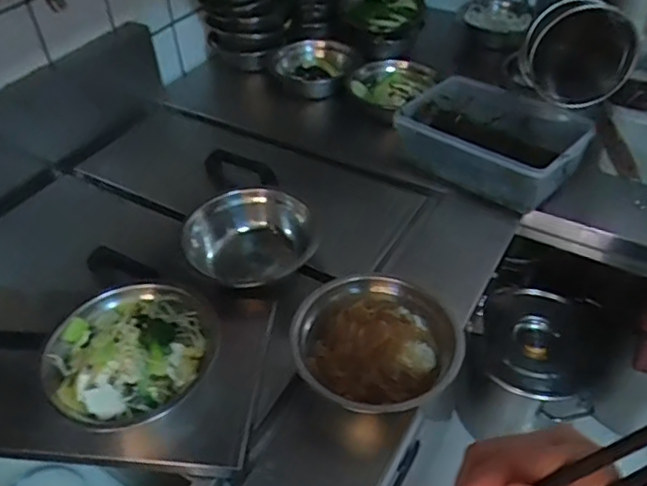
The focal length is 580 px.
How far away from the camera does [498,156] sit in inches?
33.34

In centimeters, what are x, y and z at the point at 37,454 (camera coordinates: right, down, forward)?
(-30.6, 22.6, 61.8)

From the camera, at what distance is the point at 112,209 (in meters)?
0.89

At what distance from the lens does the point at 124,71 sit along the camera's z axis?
109.9 centimetres

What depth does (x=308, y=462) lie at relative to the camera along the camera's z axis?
623 mm

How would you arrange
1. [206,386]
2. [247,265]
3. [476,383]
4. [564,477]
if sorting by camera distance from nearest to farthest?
1. [564,477]
2. [206,386]
3. [247,265]
4. [476,383]

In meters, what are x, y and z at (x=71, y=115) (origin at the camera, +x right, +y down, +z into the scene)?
(-0.465, -0.234, 1.066)

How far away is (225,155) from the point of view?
3.112ft

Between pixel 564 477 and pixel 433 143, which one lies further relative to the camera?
pixel 433 143

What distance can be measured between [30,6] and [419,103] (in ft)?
2.17

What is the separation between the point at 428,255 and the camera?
112.6cm

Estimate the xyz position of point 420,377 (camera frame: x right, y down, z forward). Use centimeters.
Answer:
(11.0, 15.3, 65.7)

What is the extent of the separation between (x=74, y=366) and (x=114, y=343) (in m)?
0.05

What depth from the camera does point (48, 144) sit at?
1.04 m

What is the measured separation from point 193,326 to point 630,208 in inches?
28.80

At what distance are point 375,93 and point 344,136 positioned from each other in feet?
0.33

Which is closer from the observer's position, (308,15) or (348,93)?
(348,93)

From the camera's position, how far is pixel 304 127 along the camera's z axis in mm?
1142

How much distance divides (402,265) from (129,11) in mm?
720

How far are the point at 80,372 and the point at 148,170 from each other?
1.461 ft

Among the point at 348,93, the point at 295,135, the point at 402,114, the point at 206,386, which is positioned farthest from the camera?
the point at 295,135

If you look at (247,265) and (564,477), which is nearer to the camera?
(564,477)

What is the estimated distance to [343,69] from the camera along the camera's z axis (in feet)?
3.86
